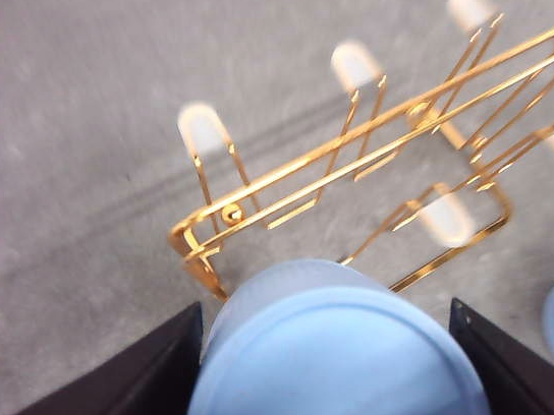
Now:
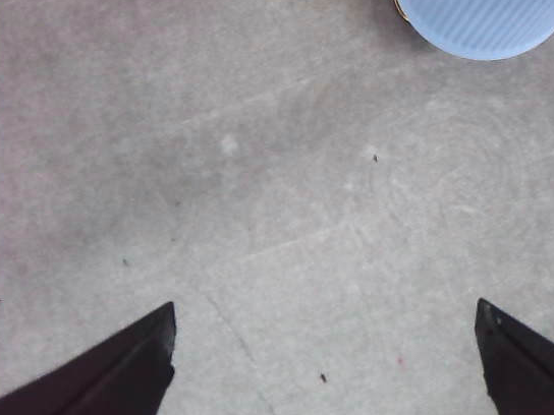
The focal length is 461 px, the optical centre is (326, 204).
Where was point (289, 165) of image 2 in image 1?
out of view
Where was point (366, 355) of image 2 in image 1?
out of view
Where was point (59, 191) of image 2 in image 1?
out of view
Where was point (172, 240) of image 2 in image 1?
out of view
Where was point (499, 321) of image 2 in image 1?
on the gripper
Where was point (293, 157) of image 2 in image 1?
out of view
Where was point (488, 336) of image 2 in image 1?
on the gripper
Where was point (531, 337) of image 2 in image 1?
on the gripper
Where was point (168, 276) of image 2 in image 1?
out of view
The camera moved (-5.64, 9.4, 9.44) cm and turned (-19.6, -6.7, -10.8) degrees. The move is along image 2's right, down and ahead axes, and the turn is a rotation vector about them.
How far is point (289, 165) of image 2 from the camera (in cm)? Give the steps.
In image 1: out of view, so can't triangulate
Depth by eye ≈ 25.3 cm
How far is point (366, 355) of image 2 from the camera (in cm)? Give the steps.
In image 1: out of view, so can't triangulate
Depth by eye ≈ 25.6 cm
